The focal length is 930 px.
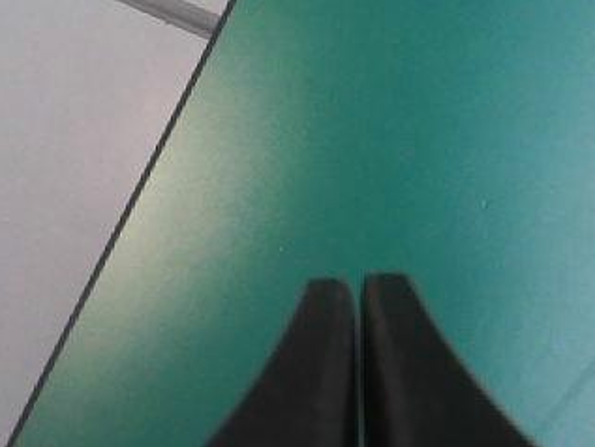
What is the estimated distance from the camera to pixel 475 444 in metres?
0.081

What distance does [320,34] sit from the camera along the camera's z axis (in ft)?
1.052

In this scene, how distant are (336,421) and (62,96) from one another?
27.1 cm

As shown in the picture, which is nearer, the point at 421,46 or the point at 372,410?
the point at 372,410

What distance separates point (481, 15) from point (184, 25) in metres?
0.105

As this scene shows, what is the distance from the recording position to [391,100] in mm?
317

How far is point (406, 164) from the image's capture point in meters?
0.317

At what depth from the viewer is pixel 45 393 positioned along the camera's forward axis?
33.8cm

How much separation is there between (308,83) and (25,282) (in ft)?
0.400

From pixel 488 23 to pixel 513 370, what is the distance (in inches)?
4.64

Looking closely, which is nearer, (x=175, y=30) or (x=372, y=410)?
(x=372, y=410)

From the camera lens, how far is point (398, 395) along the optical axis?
0.294ft

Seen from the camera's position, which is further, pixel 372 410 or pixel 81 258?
pixel 81 258

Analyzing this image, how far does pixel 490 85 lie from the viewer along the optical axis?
31.2 centimetres

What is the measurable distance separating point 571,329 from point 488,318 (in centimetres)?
2.7

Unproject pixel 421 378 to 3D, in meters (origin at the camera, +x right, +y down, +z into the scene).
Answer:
(0.012, 0.015, 0.092)

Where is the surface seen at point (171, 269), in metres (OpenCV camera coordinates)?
(-0.043, 0.015, 0.330)

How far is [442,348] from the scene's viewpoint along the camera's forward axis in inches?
3.88

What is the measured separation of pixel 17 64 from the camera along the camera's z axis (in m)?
0.337

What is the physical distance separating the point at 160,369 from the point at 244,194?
6.6cm

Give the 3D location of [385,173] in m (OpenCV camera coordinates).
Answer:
(0.030, -0.017, 0.319)
